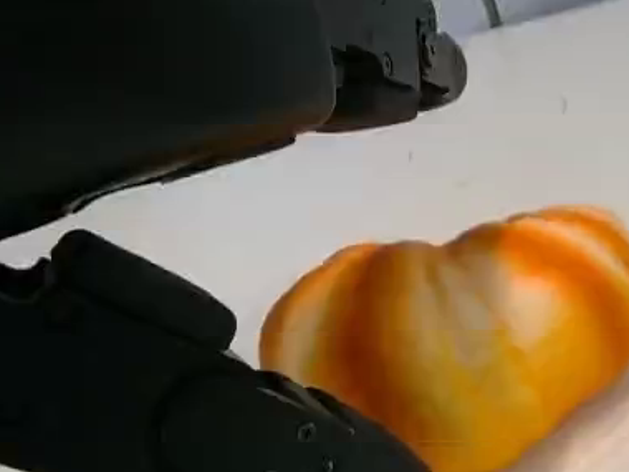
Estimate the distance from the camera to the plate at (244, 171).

This image doesn't seem to have a plate in it.

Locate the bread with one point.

(470, 335)

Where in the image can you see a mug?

I'd need a view that shows the mug, and this one doesn't.

